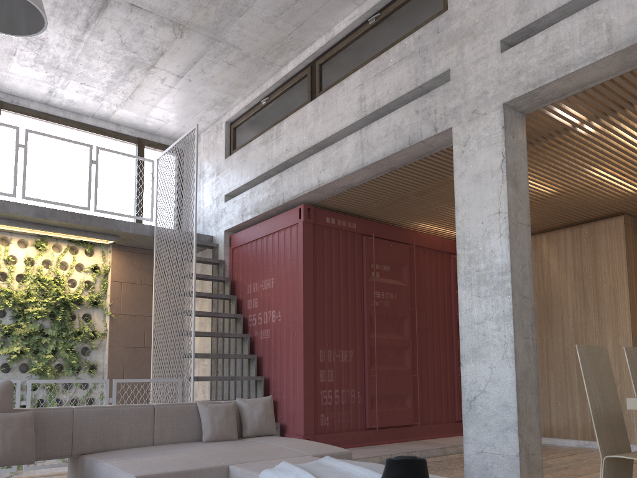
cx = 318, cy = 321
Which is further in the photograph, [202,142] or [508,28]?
[202,142]

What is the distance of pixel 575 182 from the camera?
6395mm

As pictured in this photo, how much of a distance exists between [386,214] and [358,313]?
1452 mm

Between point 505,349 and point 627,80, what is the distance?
7.51 feet

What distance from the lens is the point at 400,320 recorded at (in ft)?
25.7

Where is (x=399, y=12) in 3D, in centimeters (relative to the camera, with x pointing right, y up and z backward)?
(85, 324, -572)

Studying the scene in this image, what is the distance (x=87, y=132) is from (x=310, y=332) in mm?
5010

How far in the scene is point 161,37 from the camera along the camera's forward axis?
6609 mm

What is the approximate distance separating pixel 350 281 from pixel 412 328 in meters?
1.32

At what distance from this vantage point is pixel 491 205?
15.0 ft

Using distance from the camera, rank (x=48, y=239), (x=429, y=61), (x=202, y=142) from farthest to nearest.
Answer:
(x=202, y=142), (x=48, y=239), (x=429, y=61)

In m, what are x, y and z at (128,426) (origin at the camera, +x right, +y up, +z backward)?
(-1.49, -0.82, -4.28)

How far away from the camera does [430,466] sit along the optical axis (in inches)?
242

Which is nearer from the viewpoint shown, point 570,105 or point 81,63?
point 570,105

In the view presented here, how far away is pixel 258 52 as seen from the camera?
6940 mm

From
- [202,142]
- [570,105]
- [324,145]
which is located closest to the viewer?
[570,105]

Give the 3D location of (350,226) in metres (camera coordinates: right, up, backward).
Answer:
(0.43, 1.29, -7.38)

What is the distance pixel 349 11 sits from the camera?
6.18m

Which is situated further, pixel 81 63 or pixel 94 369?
pixel 94 369

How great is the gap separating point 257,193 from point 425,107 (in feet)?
9.97

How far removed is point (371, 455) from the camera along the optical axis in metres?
6.31

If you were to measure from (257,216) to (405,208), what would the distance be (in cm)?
205

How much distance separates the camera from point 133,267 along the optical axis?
28.2 ft
